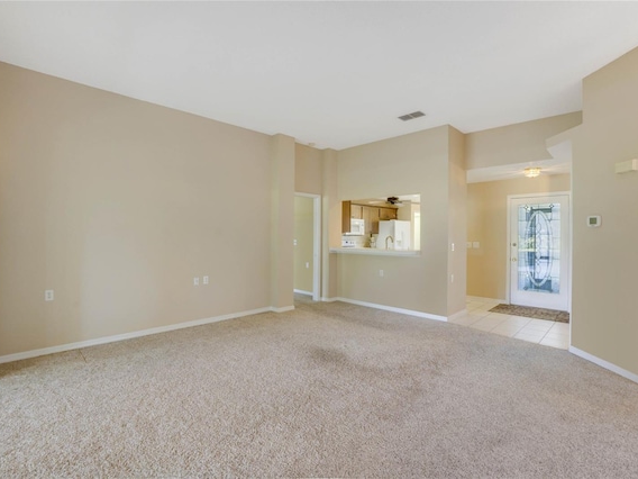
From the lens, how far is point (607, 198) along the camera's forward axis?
126 inches

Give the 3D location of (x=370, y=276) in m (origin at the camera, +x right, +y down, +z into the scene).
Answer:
(0.96, 0.68, 6.15)

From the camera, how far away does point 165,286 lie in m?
4.47

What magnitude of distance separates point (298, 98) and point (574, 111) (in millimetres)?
3604

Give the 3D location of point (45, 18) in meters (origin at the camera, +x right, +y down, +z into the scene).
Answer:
(-2.15, -1.74, 2.66)

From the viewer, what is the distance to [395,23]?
259 cm

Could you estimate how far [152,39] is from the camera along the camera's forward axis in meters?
2.92

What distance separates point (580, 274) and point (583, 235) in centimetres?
43

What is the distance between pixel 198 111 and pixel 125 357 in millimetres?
3197

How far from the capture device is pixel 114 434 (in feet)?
7.11

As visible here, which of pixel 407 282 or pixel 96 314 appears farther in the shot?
pixel 407 282

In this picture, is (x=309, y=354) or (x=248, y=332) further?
(x=248, y=332)

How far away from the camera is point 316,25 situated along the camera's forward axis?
2640 mm

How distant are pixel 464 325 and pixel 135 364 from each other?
166 inches

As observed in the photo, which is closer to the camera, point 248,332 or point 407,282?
point 248,332

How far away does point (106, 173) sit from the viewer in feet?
13.1

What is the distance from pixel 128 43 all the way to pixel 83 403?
3013 millimetres

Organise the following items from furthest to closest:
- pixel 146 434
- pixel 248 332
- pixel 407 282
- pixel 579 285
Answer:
pixel 407 282 → pixel 248 332 → pixel 579 285 → pixel 146 434

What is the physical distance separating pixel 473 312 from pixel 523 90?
11.7 feet

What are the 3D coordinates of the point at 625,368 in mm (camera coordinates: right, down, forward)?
(2851, 1197, 3017)

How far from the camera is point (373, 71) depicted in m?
3.35

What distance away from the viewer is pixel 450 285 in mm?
5080

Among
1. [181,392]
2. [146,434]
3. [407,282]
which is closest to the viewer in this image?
[146,434]
